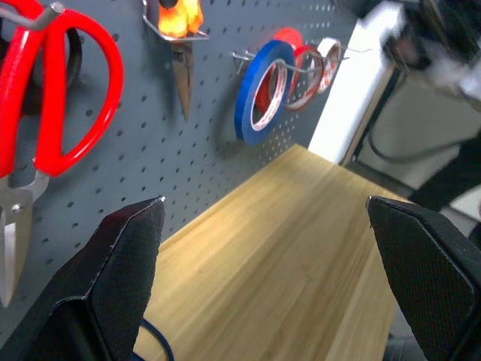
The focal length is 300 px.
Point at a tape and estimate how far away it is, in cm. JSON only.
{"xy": [276, 53], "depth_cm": 31.4}
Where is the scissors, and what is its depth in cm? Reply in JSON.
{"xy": [50, 163], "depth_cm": 13.2}
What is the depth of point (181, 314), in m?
0.319
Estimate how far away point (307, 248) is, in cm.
43.3
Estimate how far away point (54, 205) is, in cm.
23.0
